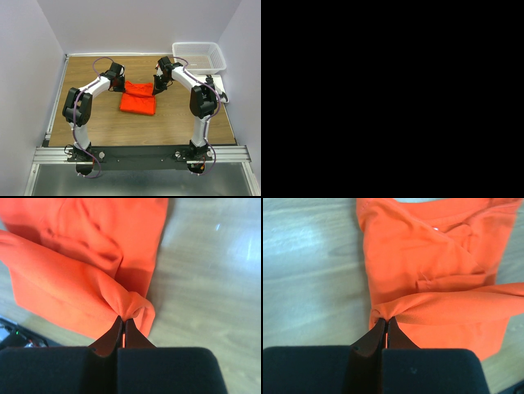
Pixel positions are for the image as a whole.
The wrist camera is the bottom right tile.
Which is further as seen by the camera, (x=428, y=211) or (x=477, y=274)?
(x=477, y=274)

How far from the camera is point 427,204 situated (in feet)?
0.557

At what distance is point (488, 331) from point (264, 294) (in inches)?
12.21

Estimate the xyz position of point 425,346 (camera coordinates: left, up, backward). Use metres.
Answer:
(-0.044, -0.070, -0.229)

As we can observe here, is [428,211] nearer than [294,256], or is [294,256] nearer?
[294,256]

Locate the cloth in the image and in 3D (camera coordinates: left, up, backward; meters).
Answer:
(434, 263), at (-0.048, 0.042, -0.193)

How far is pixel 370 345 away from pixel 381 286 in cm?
10.6

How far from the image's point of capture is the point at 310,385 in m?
0.029

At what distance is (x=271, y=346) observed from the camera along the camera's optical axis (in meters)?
0.175

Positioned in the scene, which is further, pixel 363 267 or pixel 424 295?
pixel 363 267

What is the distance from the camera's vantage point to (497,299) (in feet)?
0.536

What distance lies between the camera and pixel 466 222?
19.0cm

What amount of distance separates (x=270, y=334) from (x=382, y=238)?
157 millimetres

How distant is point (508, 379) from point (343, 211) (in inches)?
18.84

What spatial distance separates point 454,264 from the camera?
20.2 centimetres

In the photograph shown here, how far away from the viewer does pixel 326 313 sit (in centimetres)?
18.0

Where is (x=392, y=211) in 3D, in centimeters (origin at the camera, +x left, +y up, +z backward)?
(0.2, 8.4, -15.4)

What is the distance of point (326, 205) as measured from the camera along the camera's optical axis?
14.4 cm
